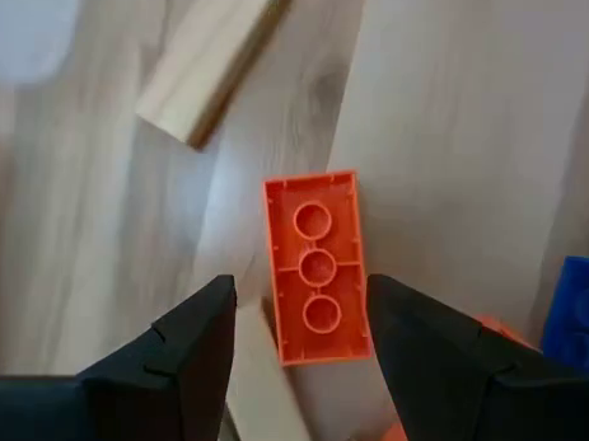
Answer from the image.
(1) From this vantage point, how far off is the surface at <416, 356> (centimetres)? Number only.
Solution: 8.1
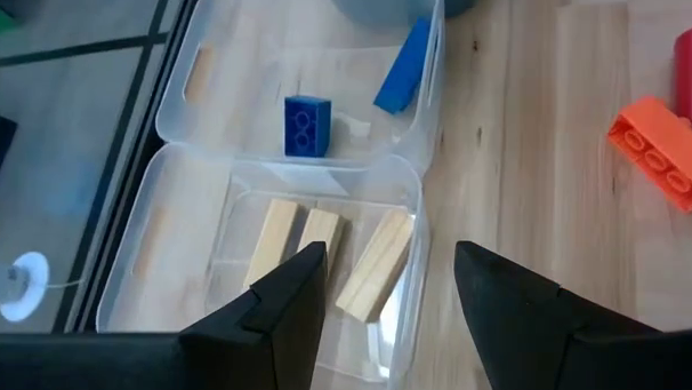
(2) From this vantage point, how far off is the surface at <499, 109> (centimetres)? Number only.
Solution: 26.8
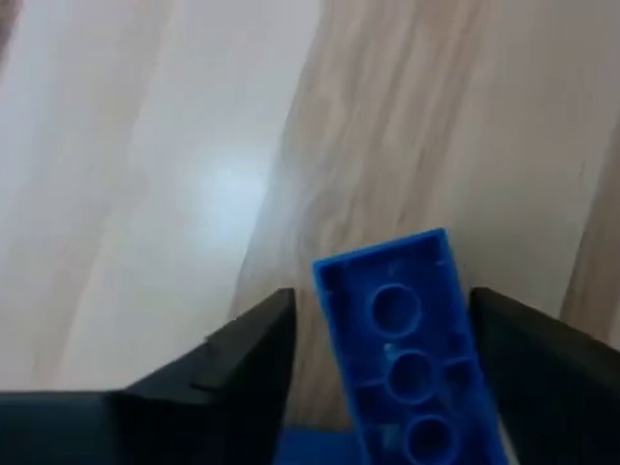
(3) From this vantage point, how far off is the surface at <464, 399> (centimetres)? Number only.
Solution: 9.3
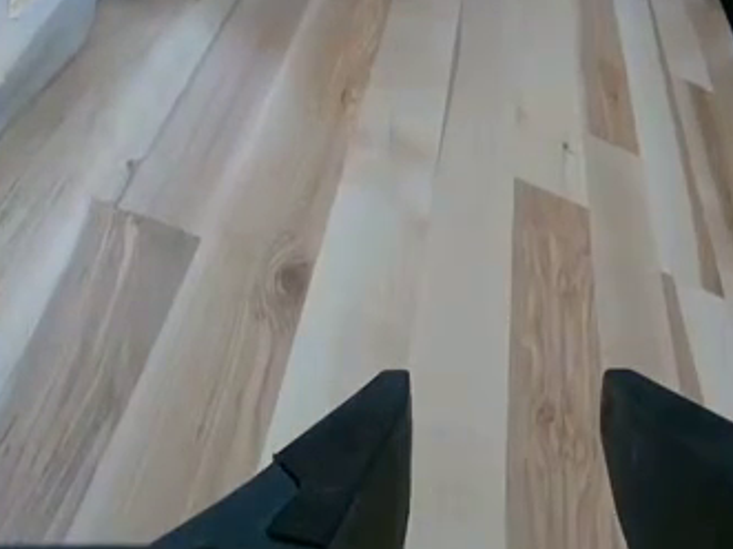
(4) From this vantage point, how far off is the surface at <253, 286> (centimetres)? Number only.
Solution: 27.4
